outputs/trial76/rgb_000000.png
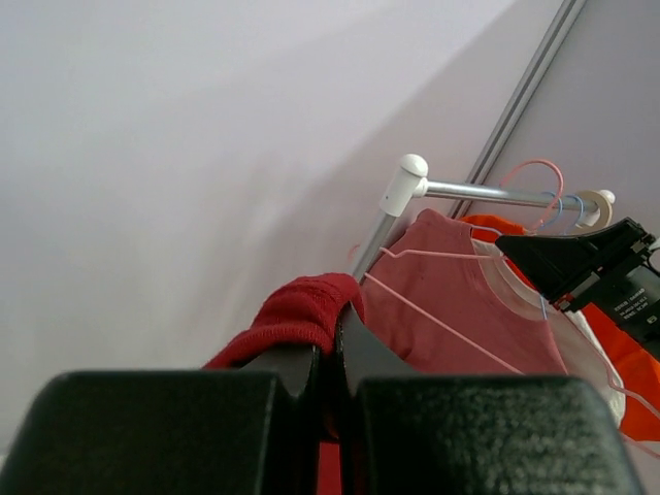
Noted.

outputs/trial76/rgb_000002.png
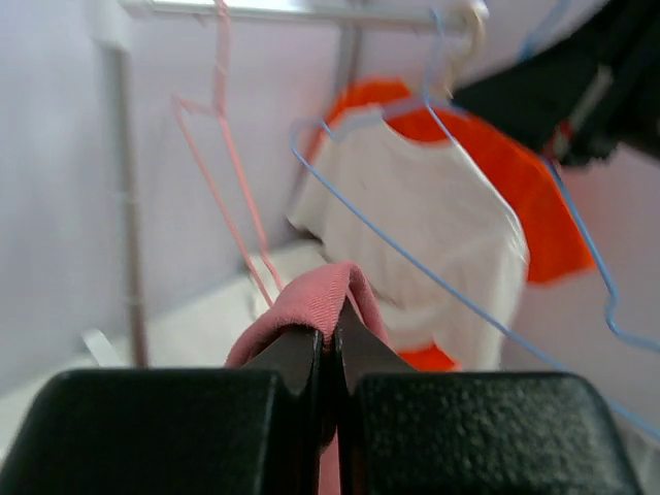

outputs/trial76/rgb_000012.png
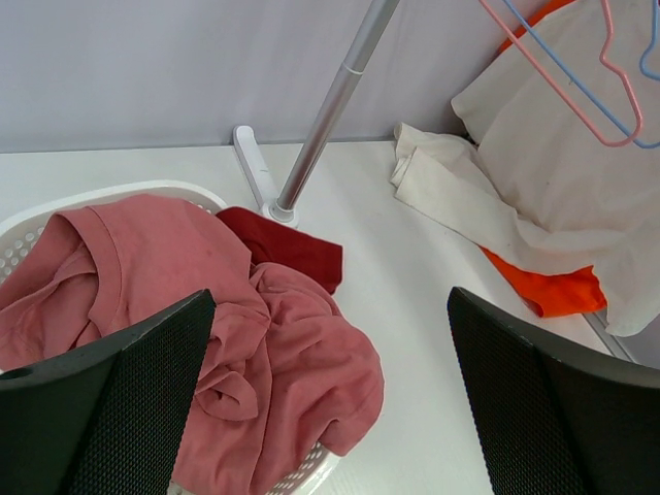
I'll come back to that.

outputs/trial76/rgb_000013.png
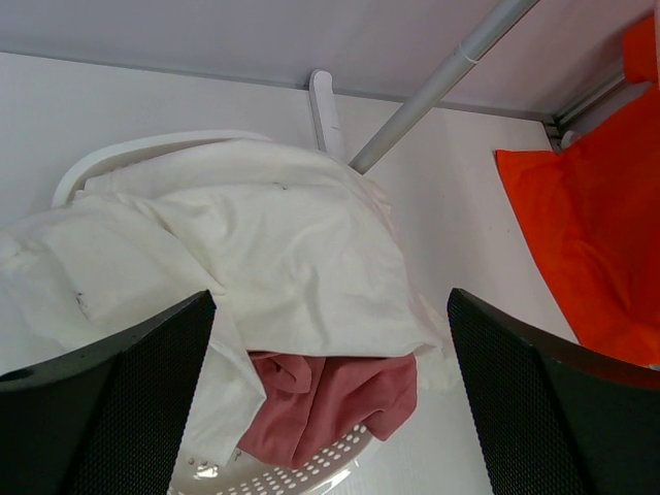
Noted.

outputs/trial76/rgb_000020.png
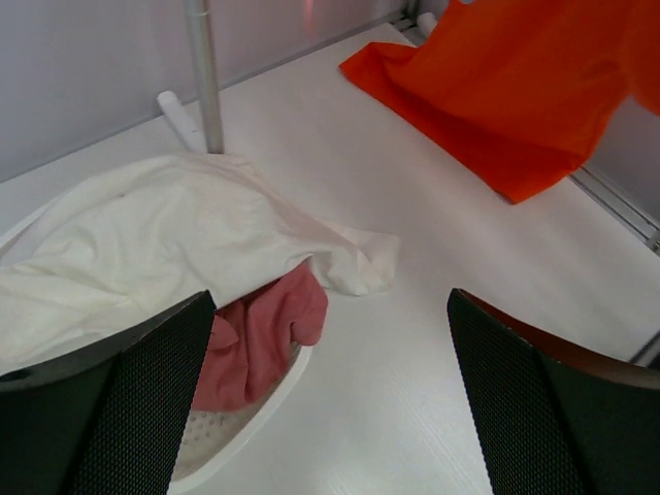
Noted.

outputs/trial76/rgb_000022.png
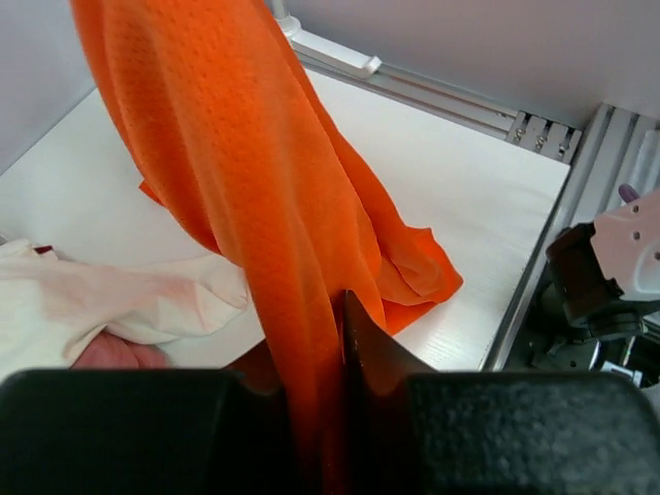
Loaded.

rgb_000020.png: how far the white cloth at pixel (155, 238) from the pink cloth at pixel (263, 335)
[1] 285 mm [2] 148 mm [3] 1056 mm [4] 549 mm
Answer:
[2] 148 mm
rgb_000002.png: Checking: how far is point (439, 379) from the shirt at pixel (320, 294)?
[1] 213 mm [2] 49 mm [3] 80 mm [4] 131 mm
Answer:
[3] 80 mm
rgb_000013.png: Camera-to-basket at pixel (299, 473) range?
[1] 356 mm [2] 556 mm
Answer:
[1] 356 mm
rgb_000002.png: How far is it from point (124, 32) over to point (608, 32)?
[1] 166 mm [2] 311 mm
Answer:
[2] 311 mm
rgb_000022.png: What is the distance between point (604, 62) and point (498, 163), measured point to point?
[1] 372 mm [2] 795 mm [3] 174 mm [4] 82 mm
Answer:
[3] 174 mm
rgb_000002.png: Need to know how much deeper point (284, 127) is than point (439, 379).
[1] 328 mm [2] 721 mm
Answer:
[2] 721 mm
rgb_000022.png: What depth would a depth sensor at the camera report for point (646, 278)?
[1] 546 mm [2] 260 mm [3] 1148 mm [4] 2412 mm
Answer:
[2] 260 mm
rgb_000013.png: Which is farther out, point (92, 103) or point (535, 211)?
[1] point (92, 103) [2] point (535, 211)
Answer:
[2] point (535, 211)
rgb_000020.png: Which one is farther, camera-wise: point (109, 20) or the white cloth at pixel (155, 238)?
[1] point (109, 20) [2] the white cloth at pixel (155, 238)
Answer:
[1] point (109, 20)
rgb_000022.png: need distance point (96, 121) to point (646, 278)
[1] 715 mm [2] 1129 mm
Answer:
[1] 715 mm
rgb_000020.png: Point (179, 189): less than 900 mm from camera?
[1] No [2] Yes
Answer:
[2] Yes
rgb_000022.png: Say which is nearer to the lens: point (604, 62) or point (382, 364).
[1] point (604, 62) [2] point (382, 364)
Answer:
[2] point (382, 364)
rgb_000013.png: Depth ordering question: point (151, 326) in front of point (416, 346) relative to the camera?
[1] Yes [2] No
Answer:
[1] Yes
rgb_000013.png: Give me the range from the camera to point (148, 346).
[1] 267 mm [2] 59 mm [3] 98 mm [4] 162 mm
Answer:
[3] 98 mm
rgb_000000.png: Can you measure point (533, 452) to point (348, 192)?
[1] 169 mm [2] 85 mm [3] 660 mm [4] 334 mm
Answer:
[3] 660 mm
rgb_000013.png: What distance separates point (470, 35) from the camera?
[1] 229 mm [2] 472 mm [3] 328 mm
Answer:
[3] 328 mm
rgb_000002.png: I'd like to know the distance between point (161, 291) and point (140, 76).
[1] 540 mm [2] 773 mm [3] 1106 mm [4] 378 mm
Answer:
[4] 378 mm
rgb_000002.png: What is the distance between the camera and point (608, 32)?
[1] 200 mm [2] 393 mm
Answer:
[1] 200 mm
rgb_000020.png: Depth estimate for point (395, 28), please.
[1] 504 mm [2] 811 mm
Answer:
[2] 811 mm
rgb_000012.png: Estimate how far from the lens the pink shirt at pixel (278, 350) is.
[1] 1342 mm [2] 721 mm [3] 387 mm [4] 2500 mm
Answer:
[3] 387 mm
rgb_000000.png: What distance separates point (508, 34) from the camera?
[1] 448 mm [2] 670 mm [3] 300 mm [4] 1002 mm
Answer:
[2] 670 mm
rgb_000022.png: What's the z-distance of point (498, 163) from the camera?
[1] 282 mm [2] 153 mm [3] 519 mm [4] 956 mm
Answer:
[3] 519 mm
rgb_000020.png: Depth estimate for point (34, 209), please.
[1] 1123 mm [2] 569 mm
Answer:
[2] 569 mm
